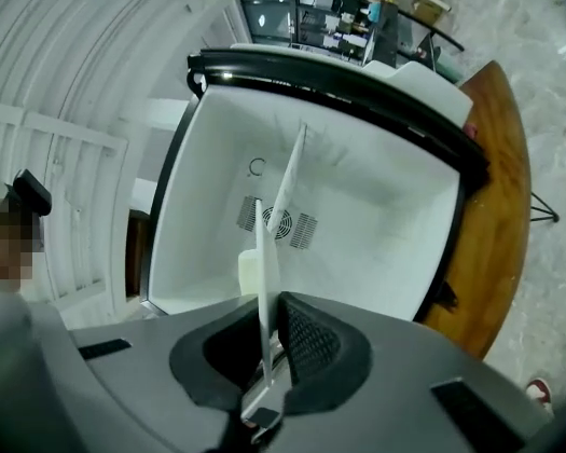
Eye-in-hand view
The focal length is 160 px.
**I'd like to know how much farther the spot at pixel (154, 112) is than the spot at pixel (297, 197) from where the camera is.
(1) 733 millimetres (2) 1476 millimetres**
1

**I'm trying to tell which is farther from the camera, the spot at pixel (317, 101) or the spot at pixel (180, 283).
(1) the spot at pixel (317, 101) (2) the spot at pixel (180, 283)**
2

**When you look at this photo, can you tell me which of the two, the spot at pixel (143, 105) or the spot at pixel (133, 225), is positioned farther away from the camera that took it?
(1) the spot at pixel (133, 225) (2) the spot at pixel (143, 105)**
1

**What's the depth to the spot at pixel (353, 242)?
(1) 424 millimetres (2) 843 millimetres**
1

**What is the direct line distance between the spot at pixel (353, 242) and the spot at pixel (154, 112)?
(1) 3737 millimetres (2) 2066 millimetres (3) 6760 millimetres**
2

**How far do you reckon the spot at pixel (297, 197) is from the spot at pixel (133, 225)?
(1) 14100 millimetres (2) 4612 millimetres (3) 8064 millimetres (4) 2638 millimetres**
4

